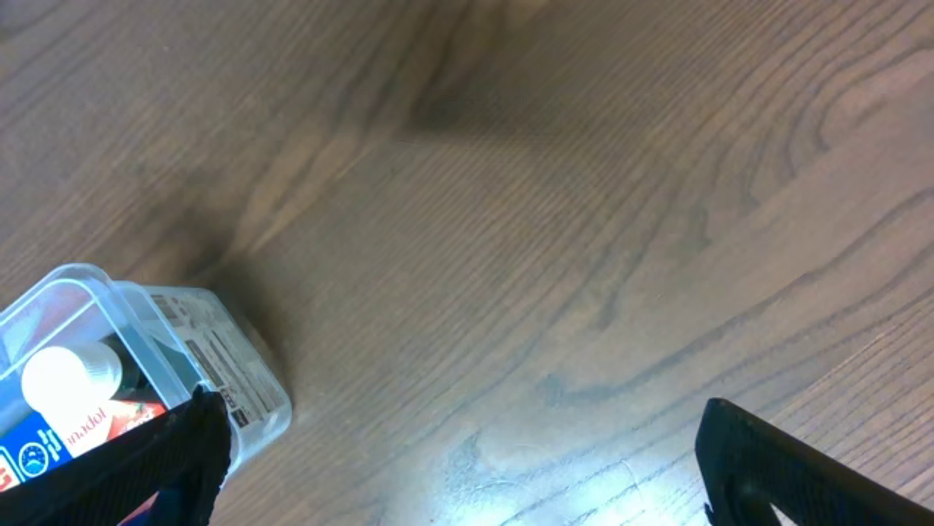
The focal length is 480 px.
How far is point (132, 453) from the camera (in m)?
0.07
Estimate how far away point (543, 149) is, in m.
0.29
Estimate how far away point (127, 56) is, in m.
0.32
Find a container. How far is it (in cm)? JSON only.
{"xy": [170, 323], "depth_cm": 24.3}
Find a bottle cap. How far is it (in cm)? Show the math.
Pixel: (73, 374)
Edge pixels: (68, 348), (76, 408)
Span in the image = √((76 - 68)² + (408 - 348)²) = 61 px
Actual span ≈ 2.5 cm
Distance = focal length · actual span / span in the image = 480 · 2.5 / 61 = 19.7 cm
